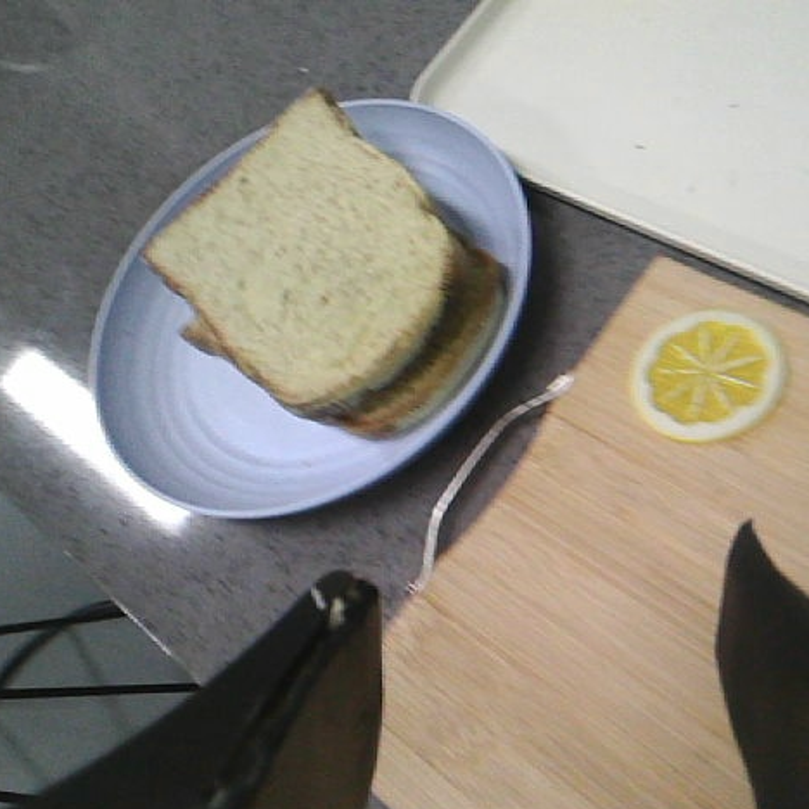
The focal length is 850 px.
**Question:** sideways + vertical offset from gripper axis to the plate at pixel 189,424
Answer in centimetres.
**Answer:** Left: 17 cm; down: 9 cm

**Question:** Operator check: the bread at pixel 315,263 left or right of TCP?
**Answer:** Left

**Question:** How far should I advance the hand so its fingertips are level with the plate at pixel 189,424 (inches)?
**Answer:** 11 in

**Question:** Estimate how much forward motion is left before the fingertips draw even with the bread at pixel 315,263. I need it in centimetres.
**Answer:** 26 cm

